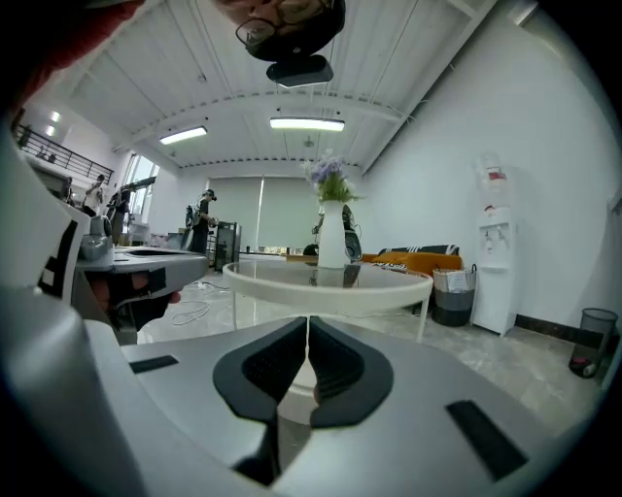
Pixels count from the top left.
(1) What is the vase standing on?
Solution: The vase is standing on a round table.
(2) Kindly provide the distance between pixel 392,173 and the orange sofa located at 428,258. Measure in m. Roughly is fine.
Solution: About 2.1 m, straight-line.
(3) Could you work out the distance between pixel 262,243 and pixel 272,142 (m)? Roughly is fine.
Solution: About 2.4 m.
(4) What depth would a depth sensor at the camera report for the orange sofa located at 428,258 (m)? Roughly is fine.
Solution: Close to 1.1 m.
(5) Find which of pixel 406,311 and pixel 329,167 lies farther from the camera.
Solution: I think pixel 406,311.
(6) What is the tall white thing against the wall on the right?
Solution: A water dispenser
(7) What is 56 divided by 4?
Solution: 56 divided by 4 is 14.
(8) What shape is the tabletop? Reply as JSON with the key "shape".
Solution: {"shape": "round"}
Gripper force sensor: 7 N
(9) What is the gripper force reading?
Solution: The gripper force sensor reads 7 N.
